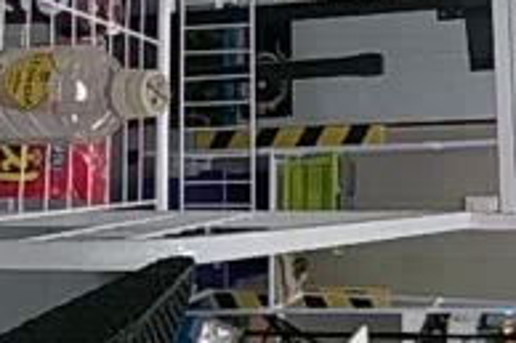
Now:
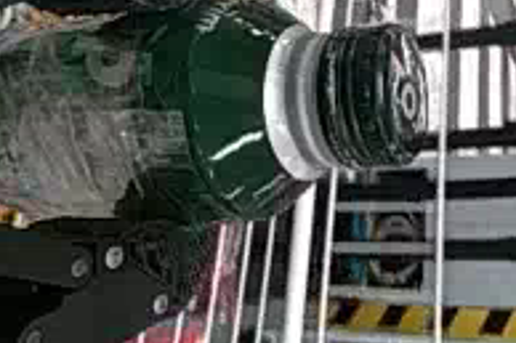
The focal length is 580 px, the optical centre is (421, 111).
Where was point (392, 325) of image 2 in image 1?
[266, 145]
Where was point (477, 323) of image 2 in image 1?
[340, 136]
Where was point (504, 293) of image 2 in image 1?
[362, 111]
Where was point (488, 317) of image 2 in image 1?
[349, 131]
